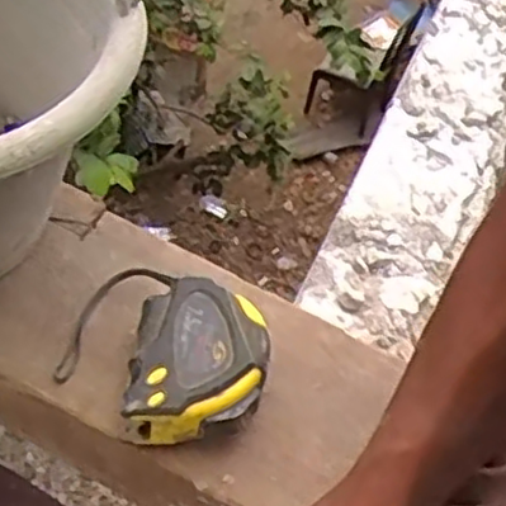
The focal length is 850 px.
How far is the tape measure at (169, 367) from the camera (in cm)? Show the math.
Edges: (56, 366), (268, 364)
Physical span ≈ 12.3 cm
Span in the image = √((268 - 56)² + (366 - 364)²) = 212 px
Depth = focal length × physical span / span in the image = 850 × 12.3 / 212 = 49.3 cm
